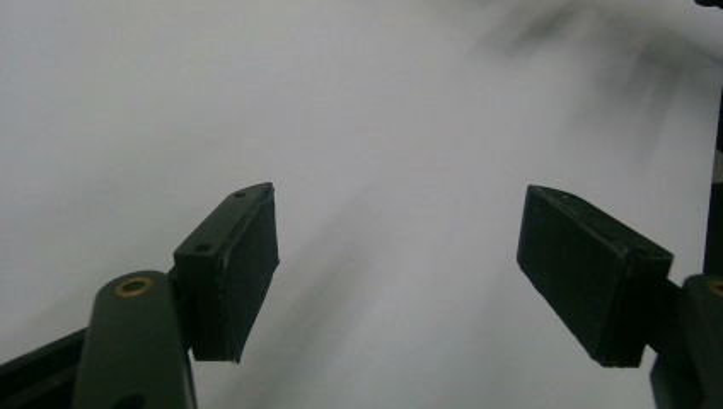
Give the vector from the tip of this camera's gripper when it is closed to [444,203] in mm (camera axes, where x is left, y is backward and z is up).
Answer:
(-33, -83, 3)

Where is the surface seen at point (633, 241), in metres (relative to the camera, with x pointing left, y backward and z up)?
(-0.055, -0.074, -0.007)

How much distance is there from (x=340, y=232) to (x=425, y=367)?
0.068 m

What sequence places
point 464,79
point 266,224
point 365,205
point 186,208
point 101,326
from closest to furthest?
point 101,326
point 266,224
point 186,208
point 365,205
point 464,79

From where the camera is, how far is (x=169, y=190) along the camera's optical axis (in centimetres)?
16.3

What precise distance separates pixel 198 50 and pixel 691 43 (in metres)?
0.438

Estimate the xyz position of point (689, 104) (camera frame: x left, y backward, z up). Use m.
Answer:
(-0.267, -0.299, 0.082)

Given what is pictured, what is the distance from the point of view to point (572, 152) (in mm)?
239

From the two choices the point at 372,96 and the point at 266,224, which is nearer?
the point at 266,224

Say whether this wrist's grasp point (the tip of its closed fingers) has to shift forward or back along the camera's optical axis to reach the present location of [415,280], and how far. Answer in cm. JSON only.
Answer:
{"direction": "forward", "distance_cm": 5.7}

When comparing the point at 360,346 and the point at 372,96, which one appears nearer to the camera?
the point at 360,346

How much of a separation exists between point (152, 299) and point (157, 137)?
13.6cm

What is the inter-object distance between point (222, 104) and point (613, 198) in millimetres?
235

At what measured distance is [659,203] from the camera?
234mm

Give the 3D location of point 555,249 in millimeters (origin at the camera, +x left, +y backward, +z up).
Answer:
(-48, -91, -11)

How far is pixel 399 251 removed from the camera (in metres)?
0.174

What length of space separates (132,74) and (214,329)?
0.578 ft

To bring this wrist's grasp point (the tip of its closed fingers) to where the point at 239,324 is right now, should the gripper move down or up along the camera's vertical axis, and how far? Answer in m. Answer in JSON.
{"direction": "down", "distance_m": 0.023}

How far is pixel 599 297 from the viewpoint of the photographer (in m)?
0.075

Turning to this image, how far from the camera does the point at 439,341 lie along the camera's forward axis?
0.157 metres

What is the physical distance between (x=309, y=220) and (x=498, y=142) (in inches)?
5.14

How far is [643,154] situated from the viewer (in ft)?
0.838

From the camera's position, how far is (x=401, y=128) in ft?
0.703

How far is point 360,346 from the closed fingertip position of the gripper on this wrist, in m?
0.067

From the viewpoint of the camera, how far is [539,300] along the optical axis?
0.178 m

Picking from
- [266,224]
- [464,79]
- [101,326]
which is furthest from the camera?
[464,79]

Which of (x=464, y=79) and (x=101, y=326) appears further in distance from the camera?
(x=464, y=79)
